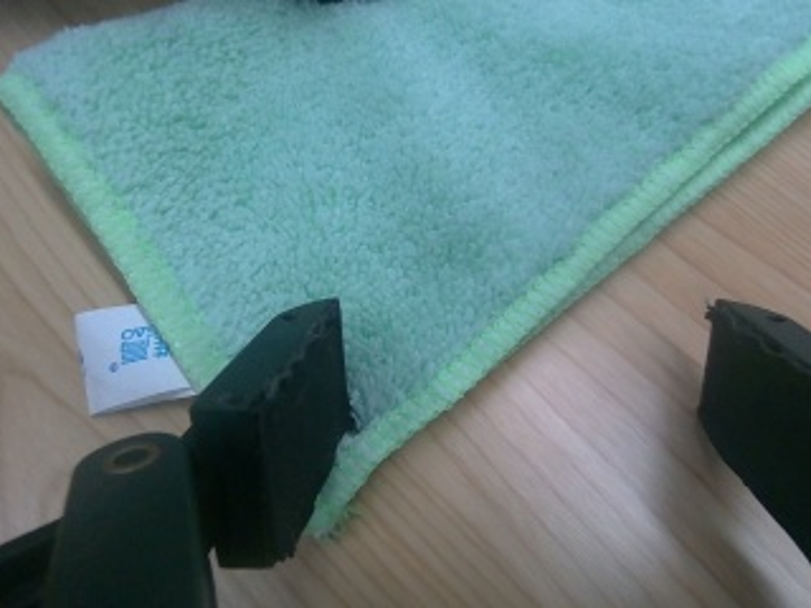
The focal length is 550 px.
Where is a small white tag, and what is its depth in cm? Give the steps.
Pixel: (133, 376)
Edges: (124, 307), (142, 404)
Apparent span = sqrt((142 - 124)^2 + (404 - 307)^2) = 99 px
True span: about 2.1 cm
Depth = focal length * true span / apparent span = 550 * 2.1 / 99 = 11.7 cm
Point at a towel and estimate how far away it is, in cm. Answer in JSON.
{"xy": [414, 158], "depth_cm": 11.5}
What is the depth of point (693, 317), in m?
0.114
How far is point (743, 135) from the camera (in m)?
0.129
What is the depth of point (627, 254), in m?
0.110
